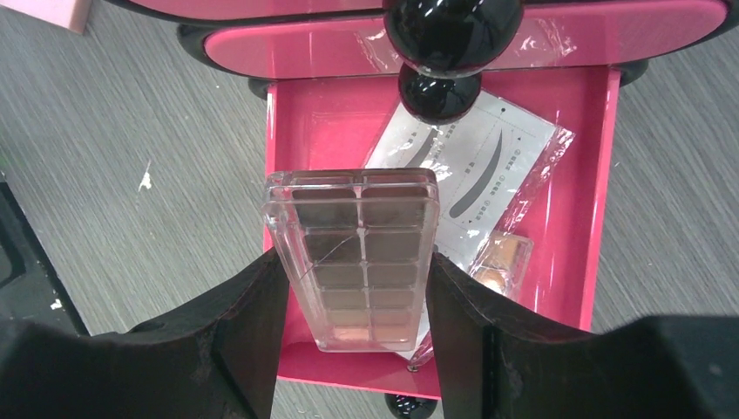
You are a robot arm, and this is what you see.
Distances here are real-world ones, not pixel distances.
- the point at (195,209)–the point at (200,35) distance: 15.2 cm
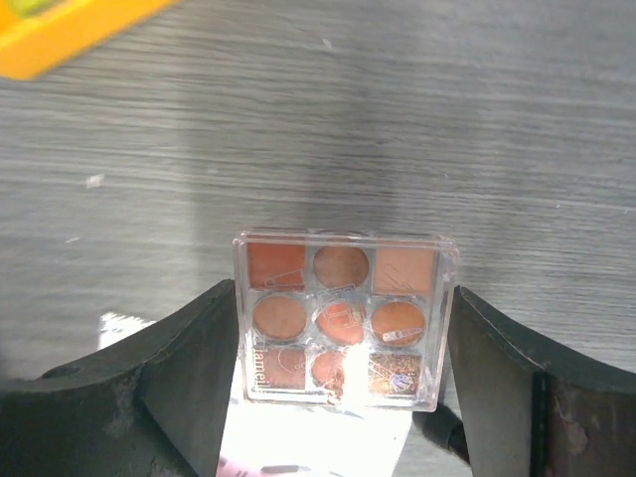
- the point at (339,400)–the point at (217,420) distance: 4.3 cm
